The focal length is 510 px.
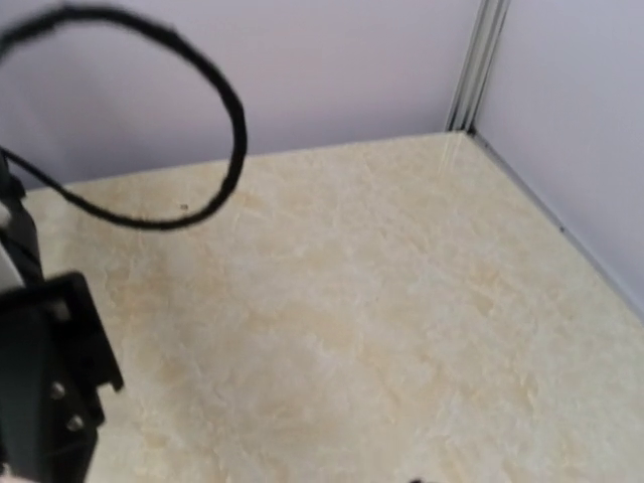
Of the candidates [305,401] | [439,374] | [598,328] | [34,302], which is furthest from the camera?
[598,328]

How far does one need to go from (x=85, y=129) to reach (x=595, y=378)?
699mm

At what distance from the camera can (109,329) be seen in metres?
0.49

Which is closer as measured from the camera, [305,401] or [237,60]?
[305,401]

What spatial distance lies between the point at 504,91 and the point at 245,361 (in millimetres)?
601

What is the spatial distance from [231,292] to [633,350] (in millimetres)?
463

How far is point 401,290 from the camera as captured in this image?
1.867 feet

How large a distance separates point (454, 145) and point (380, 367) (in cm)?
45.3

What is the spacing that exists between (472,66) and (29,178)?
70.8 cm

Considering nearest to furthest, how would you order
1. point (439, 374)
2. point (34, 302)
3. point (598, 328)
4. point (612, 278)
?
1. point (34, 302)
2. point (439, 374)
3. point (598, 328)
4. point (612, 278)

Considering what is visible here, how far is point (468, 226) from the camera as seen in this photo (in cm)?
66.1

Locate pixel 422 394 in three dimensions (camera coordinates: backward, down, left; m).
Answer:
(-0.473, 0.146, -0.100)

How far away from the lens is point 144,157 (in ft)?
2.37

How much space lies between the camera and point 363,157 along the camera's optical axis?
75.5cm

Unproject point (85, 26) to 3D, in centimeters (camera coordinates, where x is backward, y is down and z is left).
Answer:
(-56.0, -25.9, 27.9)

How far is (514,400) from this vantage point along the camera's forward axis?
47.5cm

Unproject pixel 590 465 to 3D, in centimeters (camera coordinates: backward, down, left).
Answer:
(-42.7, 21.0, -25.7)

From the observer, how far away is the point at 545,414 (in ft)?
1.53

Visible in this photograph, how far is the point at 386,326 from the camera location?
52.9 centimetres

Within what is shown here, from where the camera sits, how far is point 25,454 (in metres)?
0.14

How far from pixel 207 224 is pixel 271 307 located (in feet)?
0.48

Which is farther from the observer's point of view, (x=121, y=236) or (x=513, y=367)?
(x=121, y=236)
